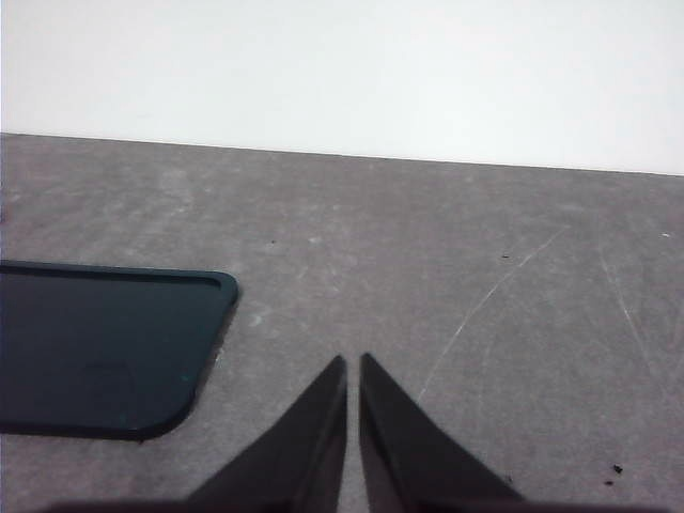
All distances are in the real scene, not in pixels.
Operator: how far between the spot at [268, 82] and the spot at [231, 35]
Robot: That's roughly 7.4 cm.
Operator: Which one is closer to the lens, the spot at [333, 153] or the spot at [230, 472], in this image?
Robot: I'd say the spot at [230, 472].
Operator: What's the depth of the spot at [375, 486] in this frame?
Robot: The depth is 10.3 cm.
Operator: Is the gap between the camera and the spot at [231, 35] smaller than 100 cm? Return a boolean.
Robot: true
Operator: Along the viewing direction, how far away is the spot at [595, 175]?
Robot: 68.9 cm from the camera.
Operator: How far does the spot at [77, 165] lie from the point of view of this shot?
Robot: Looks like 61.4 cm.
